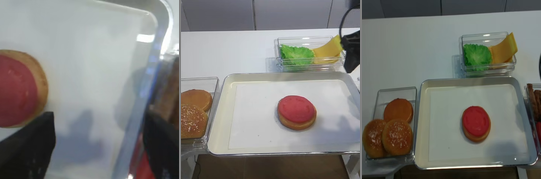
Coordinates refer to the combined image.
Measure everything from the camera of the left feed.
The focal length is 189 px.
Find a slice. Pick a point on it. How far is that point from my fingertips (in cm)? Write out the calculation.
Where the fingertips would meet: pixel (99, 125), depth ≈ 12.2 cm
Slice: pixel (3, 88), depth ≈ 22.2 cm
Ahead = object depth - fingertip depth = 22.2 - 12.2 = 10.0 cm
Right of the fingertips ≈ -11.3 cm
Down from the fingertips ≈ -2.3 cm
Straight-line distance = √(ahead² + right² + down²) = √(10.0² + (-11.3)² + (-2.3)²) = 15.3 cm
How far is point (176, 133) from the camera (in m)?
0.090
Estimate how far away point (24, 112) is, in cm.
22.6
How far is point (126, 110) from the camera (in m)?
0.247
